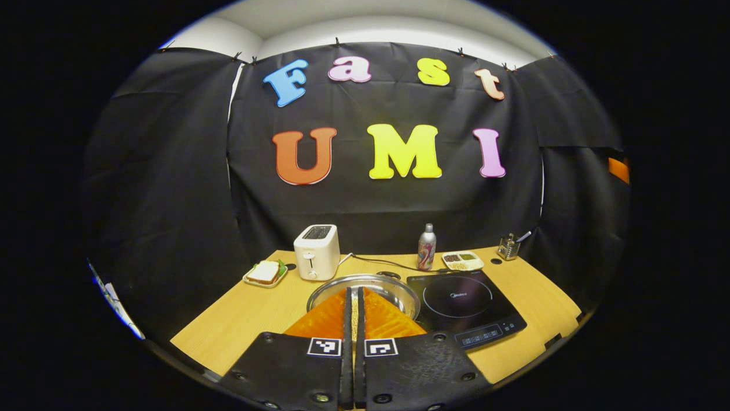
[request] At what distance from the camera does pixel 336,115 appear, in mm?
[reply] 796 millimeters
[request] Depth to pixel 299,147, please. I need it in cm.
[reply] 81 centimeters
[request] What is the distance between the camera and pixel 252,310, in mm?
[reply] 367 millimeters
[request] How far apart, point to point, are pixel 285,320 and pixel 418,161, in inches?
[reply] 34 inches
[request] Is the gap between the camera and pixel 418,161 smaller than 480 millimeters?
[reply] No
